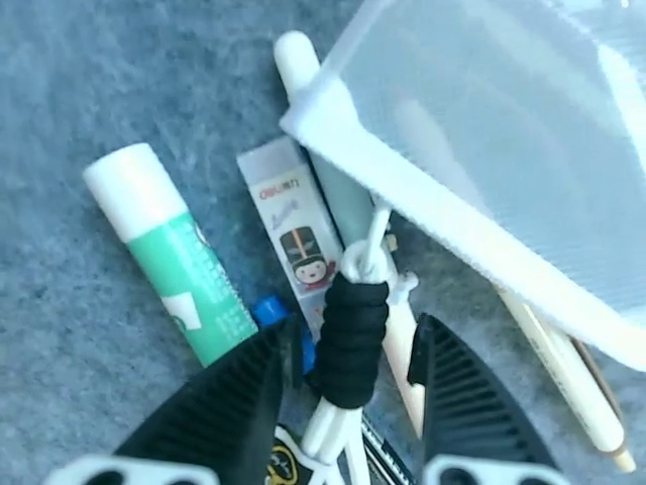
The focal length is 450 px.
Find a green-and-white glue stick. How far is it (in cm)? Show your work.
Location: (173, 253)
Edges: (142, 269), (201, 232)
Span in the image = √((201 − 142)² + (269 − 232)²) = 70 px
Actual span ≈ 1.8 cm
Distance = focal length × actual span ÷ span in the image = 450 × 1.8 ÷ 70 = 11.6 cm
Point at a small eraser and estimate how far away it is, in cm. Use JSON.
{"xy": [293, 237], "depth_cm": 12.2}
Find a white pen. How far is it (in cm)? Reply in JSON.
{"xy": [565, 373], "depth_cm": 13.7}
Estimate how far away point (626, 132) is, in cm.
13.0
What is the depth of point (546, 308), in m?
0.107
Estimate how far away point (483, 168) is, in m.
0.132
